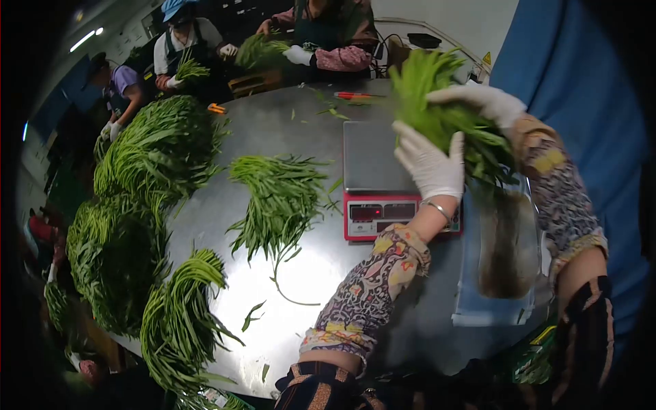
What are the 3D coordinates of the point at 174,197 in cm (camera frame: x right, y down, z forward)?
(-57.1, -3.7, 58.7)

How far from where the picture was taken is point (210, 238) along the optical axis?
52.2 centimetres

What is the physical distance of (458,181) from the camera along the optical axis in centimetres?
25.8

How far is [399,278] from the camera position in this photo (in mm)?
238

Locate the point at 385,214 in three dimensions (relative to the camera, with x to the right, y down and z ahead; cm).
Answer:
(11.4, 1.5, 46.0)

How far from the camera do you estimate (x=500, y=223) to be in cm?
47.8

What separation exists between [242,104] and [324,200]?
0.629 metres

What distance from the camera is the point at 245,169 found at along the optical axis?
0.542m

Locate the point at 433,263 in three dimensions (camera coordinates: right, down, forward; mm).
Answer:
(239, 133, 454)

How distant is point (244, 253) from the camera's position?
495 millimetres

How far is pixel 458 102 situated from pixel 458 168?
9.6cm

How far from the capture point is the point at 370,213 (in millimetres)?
458

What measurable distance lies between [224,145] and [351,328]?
0.734 m

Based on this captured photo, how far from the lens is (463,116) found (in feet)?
0.779

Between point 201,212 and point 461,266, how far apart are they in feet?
2.491

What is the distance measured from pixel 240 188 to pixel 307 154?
0.231 meters

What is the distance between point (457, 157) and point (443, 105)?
77 mm

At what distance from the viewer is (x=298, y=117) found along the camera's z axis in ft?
2.336
